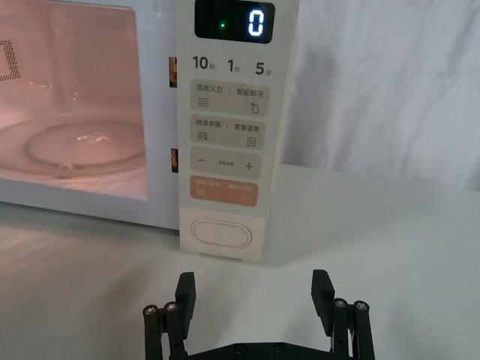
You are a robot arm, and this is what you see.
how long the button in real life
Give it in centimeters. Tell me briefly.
Best guess, 5.8 cm.
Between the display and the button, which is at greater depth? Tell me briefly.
That would be the button.
